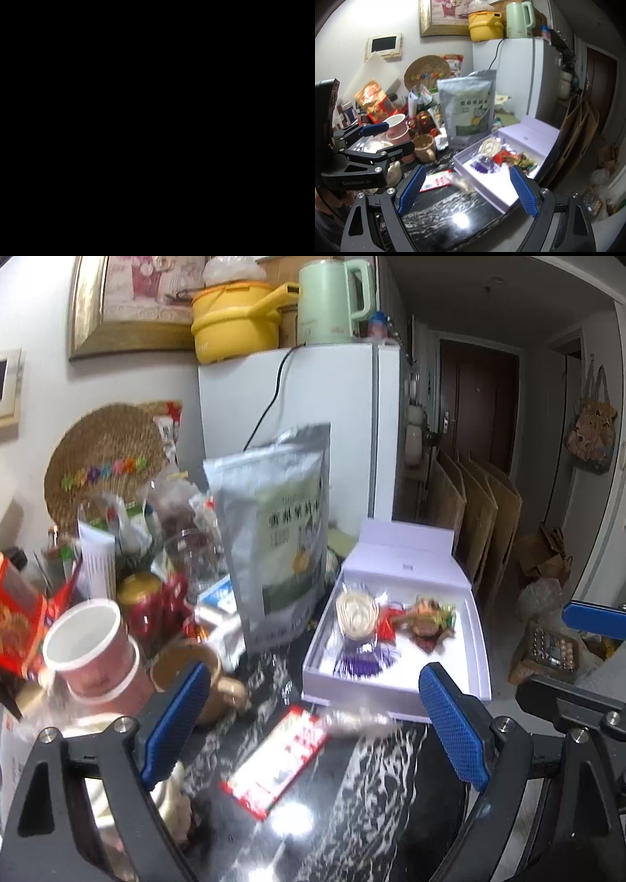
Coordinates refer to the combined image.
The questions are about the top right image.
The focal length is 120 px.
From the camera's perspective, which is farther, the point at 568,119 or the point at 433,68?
the point at 433,68

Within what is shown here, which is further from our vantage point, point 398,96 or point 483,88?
point 398,96

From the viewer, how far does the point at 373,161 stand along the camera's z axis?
93mm

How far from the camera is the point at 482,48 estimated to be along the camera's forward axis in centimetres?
61.6

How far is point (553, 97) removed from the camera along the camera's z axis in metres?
0.661

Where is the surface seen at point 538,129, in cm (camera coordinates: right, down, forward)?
(35.8, -1.4, 53.4)

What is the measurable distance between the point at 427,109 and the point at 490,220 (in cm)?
46.3

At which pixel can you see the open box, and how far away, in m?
(490,191), 0.265 m

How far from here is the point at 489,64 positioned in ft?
2.113

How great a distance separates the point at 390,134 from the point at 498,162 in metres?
0.366

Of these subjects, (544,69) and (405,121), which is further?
(544,69)

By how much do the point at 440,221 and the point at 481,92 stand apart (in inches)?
16.03

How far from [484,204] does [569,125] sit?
59.7cm

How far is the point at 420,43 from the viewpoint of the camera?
1.815 feet

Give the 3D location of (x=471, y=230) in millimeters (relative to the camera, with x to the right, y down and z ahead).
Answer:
(8, 245, 223)

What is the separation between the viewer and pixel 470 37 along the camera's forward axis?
0.693 metres

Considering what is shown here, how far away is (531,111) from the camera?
0.551m

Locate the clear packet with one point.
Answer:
[462,183]

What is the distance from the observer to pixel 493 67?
0.633 meters
